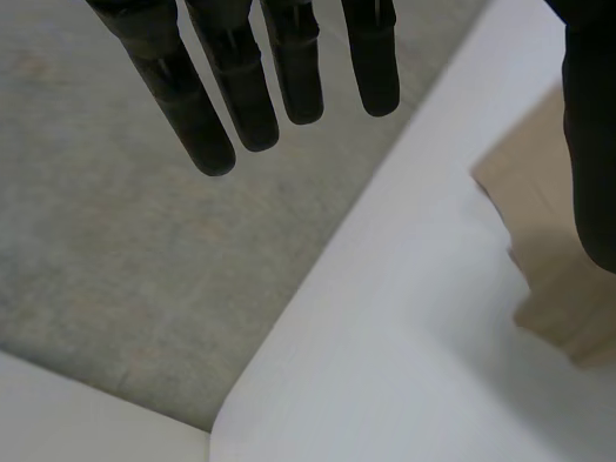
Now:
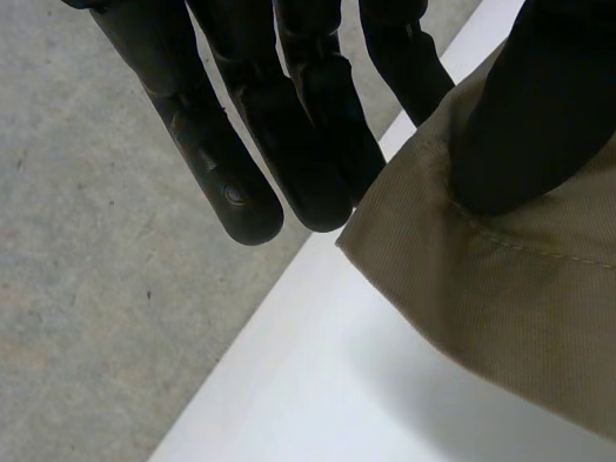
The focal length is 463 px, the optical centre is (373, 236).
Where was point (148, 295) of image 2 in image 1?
[282, 189]
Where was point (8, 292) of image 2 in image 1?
[192, 186]
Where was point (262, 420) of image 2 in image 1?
[380, 270]
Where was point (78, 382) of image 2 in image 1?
[240, 250]
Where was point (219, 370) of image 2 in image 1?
[334, 244]
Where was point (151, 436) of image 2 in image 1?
[288, 289]
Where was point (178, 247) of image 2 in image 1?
[300, 152]
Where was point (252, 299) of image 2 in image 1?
[355, 192]
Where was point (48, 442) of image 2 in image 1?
[225, 289]
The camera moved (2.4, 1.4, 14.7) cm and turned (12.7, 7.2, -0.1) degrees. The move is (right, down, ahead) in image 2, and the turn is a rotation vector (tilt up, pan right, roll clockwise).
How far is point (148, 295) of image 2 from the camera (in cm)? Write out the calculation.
In image 1: (282, 189)
Lens distortion: small
Corrected for the turn = (282, 189) rotated by (-12.7, -7.2, 0.1) degrees = (219, 292)
Parallax in x = 219 - 148 = 71 px
Pixels from centre = 219 - 373 = -154 px
Depth = (focal length * move right - pixels from centre * move ahead) / parallax = (463 * 2.4 - (-154) * 14.7) / 71 = (1111.2 - (-2263.8)) / 71 = 3375 / 71 = 47.5 cm
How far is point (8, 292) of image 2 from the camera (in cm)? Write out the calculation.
In image 1: (192, 186)
Lens distortion: small
Corrected for the turn = (192, 186) rotated by (-12.7, -7.2, 0.1) degrees = (121, 289)
Parallax in x = 121 - 8 = 113 px
Pixels from centre = 121 - 373 = -252 px
Depth = (focal length * move right - pixels from centre * move ahead) / parallax = (463 * 2.4 - (-252) * 14.7) / 113 = (1111.2 - (-3704.4)) / 113 = 4815.6 / 113 = 42.6 cm
